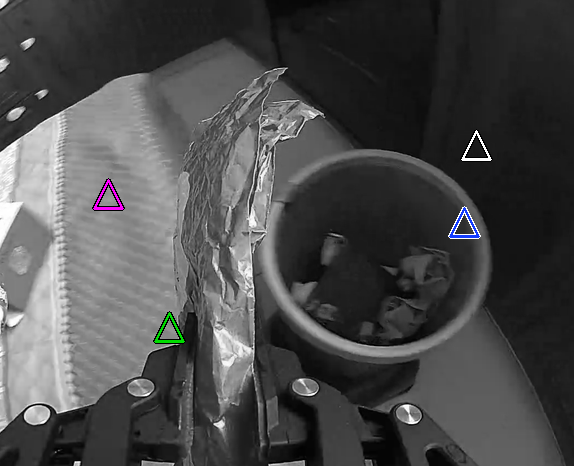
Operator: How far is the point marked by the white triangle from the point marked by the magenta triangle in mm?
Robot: 505mm
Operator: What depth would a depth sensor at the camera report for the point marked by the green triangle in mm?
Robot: 233mm
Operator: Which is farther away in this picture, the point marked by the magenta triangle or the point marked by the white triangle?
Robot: The point marked by the white triangle
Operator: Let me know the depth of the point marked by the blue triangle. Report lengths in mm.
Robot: 319mm
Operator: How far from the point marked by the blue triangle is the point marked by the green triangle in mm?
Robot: 297mm
